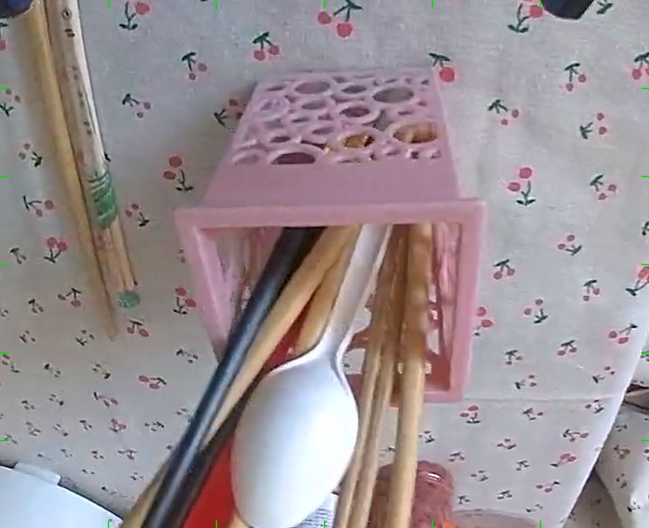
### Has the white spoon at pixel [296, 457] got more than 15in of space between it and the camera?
no

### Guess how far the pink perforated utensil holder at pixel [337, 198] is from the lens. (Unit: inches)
5.8

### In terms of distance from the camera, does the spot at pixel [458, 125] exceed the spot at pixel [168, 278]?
no

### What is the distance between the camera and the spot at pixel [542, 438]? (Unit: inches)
13.7

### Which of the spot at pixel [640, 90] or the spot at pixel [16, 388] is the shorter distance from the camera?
spot at pixel [640, 90]

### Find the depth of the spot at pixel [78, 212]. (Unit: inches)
10.5

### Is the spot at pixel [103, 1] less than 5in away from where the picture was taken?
no

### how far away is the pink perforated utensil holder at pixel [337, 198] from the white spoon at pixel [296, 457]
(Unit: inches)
2.8

